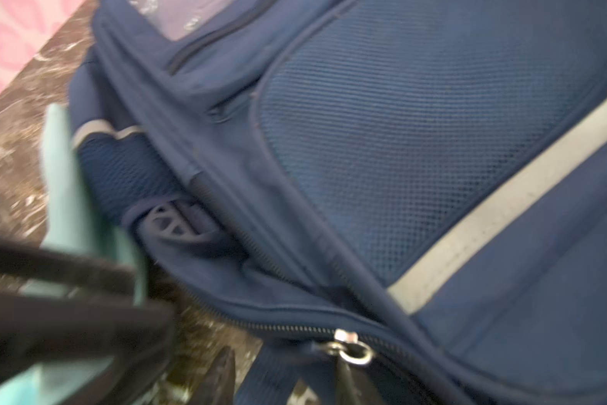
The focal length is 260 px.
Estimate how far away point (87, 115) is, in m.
0.159
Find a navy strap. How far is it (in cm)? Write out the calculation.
Pixel: (268, 384)
Endpoints: (242, 382), (286, 403)
Size in the image = √((286 - 242)² + (403 - 382)²) = 49 px
Real size ≈ 2.4 cm
Depth = focal length · real size / size in the image = 260 · 2.4 / 49 = 12.7 cm
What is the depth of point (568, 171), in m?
0.084
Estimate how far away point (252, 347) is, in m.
0.147
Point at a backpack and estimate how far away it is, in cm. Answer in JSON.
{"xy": [366, 144], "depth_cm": 10.0}
